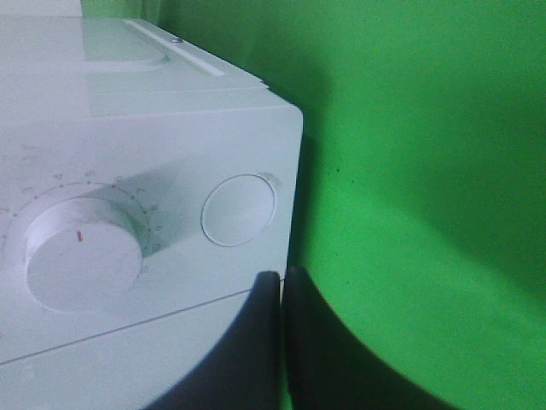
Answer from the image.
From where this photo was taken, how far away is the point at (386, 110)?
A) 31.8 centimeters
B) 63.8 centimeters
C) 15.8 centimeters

C

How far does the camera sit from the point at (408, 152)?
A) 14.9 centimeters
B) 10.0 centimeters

A

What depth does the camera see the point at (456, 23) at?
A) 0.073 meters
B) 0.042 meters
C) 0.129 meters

C

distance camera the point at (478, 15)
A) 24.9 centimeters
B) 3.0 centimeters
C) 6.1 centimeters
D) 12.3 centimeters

D

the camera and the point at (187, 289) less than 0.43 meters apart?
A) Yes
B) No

A

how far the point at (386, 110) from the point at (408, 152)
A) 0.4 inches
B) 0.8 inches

B

